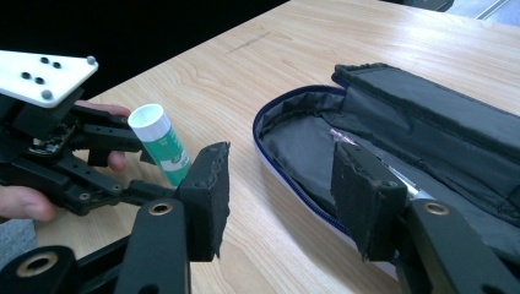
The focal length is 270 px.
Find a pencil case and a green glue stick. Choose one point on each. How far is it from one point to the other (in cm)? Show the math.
Pencil case: at (440, 136), depth ≈ 20.4 cm
Green glue stick: at (149, 121), depth ≈ 18.4 cm
Difference in the image plane ≈ 21.6 cm
Depth difference = 20.4 - 18.4 = 2.0 cm
Total distance = √(difference in the image plane² + depth difference²) = √(21.6² + 2.0²) = 21.7 cm
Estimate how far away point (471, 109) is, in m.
0.233
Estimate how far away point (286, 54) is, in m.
0.397
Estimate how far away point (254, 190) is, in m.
0.242
